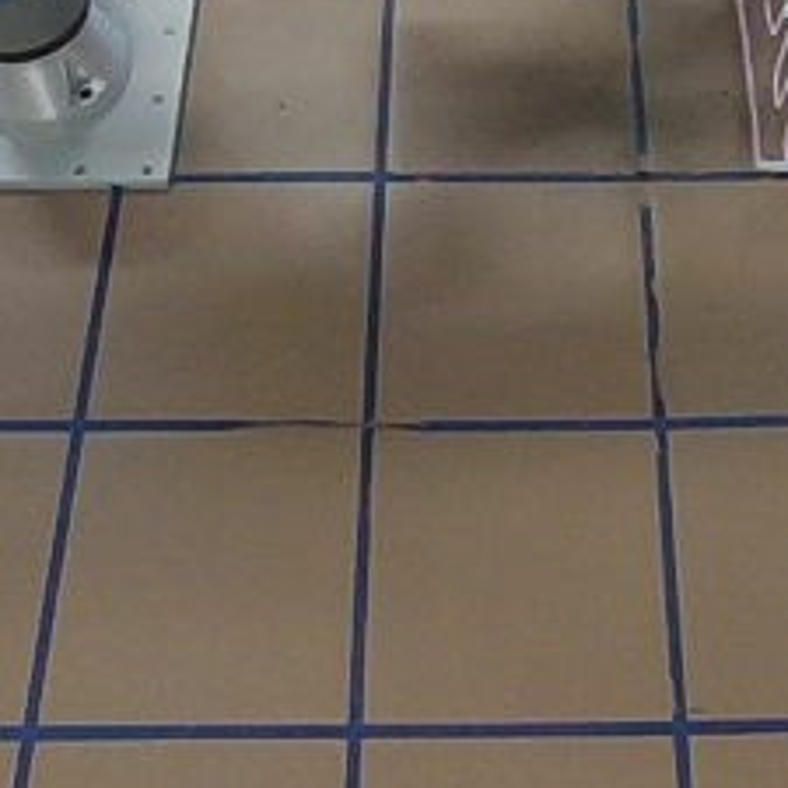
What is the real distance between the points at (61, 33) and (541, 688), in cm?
67.5
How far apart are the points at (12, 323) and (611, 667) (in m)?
0.578
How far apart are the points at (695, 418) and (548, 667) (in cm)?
23.3
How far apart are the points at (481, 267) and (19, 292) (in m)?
0.403
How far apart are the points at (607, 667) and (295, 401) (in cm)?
33.0
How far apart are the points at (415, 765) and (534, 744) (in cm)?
8.7
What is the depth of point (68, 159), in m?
1.181
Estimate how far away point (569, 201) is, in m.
1.166
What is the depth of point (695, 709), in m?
0.950
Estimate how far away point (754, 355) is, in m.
1.090
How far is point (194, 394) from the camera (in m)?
1.078
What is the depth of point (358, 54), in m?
1.251
